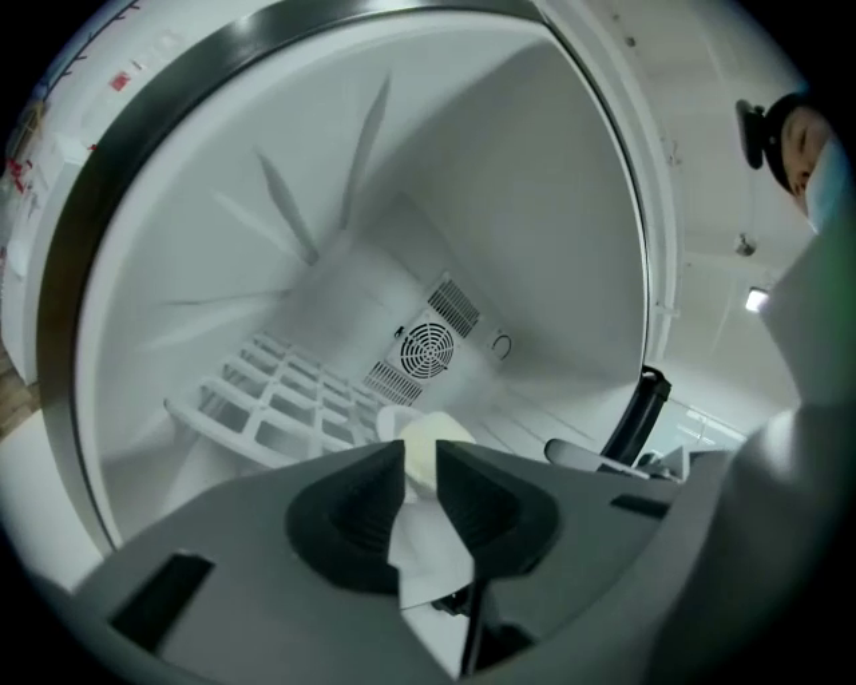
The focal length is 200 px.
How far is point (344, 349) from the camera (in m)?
0.23
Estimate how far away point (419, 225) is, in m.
0.23
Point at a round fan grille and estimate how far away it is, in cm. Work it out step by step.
Position in the image: (430, 345)
Edges: (406, 370), (447, 330)
Size in the image = √((447 − 406)² + (370 − 330)²) = 57 px
True size ≈ 8.0 cm
Distance from the camera = focal length × true size / size in the image = 200 × 8.0 / 57 = 28.1 cm
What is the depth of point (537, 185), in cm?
11.6
